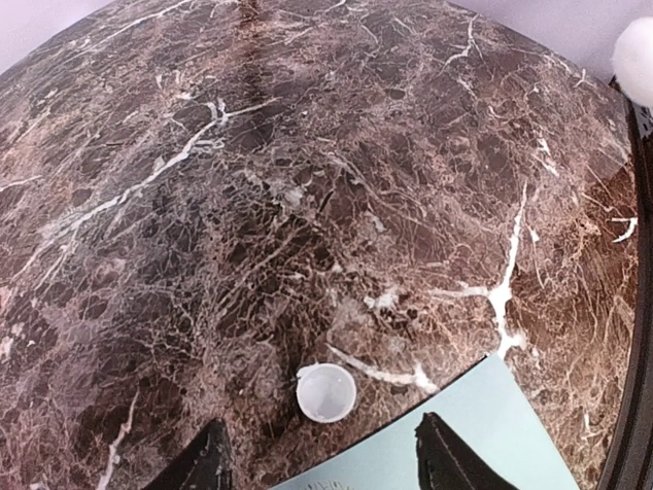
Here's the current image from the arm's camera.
**Question:** Determine whether the surface at (186, 193) is positioned farther from the camera than the surface at (475, 82). Return a boolean.
**Answer:** False

**Question:** Need depth of the surface at (461, 374) from the camera. Report lengths in centimeters. Use a full sentence.
**Answer:** From the viewpoint of this photo, the surface at (461, 374) is 16.1 cm away.

**Question:** depth from camera for the surface at (52, 120)
Report lengths in centimeters. Use a full sentence.
**Answer:** The surface at (52, 120) is at a depth of 23.5 cm.

**Question:** Check if the surface at (329, 178) is closer to camera than the surface at (252, 334). Return a boolean.
**Answer:** False

**Question:** please estimate depth for the surface at (65, 121)
Report lengths in centimeters. Use a full sentence.
**Answer:** From the look of it, the surface at (65, 121) is 23.4 cm from the camera.

**Question:** Kindly provide the distance between the surface at (65, 121) and the surface at (52, 120). Report lengths in centimeters. Use a full sentence.
**Answer:** From the surface at (65, 121) to the surface at (52, 120) it is 2.0 cm.

